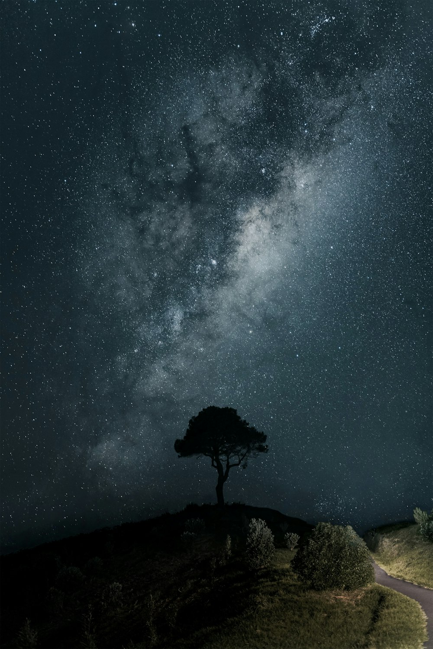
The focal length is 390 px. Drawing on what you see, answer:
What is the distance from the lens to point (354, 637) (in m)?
13.2

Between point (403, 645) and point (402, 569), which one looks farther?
point (402, 569)

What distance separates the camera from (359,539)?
61.5 ft

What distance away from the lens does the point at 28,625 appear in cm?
1530

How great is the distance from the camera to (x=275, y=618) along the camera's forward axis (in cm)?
1468

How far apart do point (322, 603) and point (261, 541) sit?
5377 millimetres

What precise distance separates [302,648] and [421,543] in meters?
19.3

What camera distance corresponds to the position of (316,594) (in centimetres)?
1703

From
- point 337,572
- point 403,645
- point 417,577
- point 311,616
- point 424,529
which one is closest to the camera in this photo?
point 403,645

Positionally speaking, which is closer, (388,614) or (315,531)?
(388,614)

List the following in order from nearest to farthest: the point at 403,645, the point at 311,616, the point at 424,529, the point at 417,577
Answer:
the point at 403,645 < the point at 311,616 < the point at 417,577 < the point at 424,529

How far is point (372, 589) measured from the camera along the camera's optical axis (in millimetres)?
18203

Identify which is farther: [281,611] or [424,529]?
[424,529]

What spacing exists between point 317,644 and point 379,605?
4.59 m

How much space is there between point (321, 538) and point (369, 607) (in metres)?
3.17

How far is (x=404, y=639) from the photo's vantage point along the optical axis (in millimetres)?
12734

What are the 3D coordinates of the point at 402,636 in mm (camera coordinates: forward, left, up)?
(12945, -6141, -10316)

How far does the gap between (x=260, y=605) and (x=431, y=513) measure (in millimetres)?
18228

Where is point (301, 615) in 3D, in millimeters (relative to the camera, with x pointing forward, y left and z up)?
(14969, -3232, -11102)

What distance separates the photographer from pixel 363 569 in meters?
18.0

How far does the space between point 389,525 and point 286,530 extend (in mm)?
11472

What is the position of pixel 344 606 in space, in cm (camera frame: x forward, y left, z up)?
(1592, -521, -1146)

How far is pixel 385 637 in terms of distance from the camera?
13.0m
